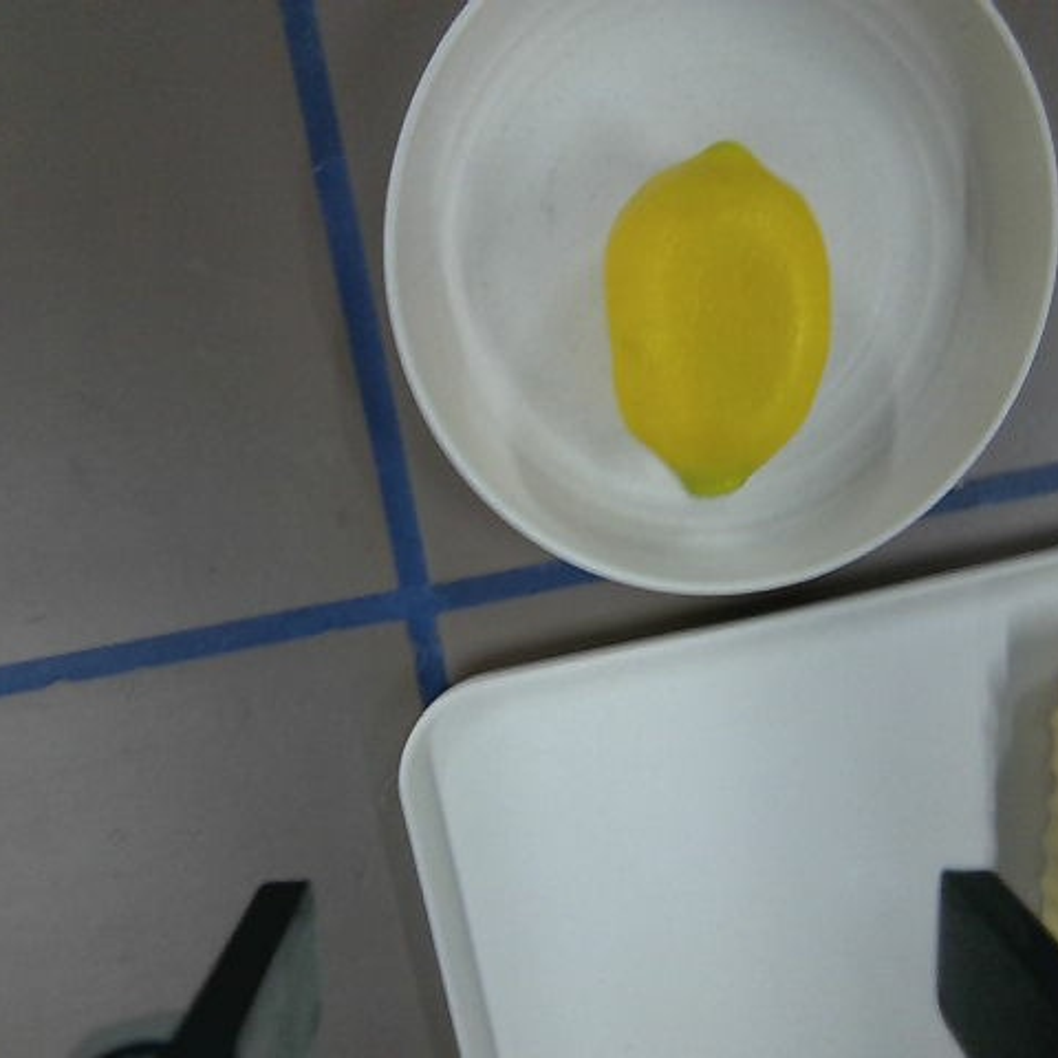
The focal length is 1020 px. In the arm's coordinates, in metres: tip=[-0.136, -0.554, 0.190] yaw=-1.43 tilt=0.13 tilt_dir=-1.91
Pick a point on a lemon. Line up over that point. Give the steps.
Lemon: at (719, 296)
Spot straight below the gripper: (522, 620)
Offset right in the picture ≈ 0.044 m
Offset up in the picture ≈ 0.098 m
Picture right, in the arm's axes = (cos(yaw), sin(yaw)) = (cos(-1.43), sin(-1.43)) = (0.140, -0.990)
Picture up, in the arm's axes = (-sin(yaw), cos(yaw)) = (0.990, 0.140)
Move = offset right × picture right + offset up × picture up = 0.044 × (0.140, -0.990) + 0.098 × (0.990, 0.140) = (0.103, -0.030) m
Goal = tip + move = (-0.136, -0.554) + (0.103, -0.030) = (-0.033, -0.584) m
Length of the move = √(0.103² + (-0.030)²) = 0.107 m
Lined up to begin with (within 0.02 m)? 0.107 ≥ 0.02, so no
